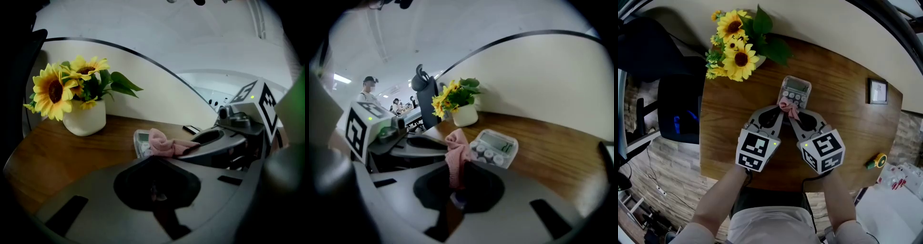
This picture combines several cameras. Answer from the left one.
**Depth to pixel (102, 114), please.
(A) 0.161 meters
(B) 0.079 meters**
A

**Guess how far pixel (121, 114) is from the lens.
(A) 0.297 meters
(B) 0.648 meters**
A

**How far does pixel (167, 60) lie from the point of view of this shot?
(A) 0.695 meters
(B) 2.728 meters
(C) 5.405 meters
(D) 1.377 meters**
B

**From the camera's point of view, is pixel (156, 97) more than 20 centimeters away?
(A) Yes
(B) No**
A

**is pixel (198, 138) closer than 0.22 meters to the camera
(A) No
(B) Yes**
B

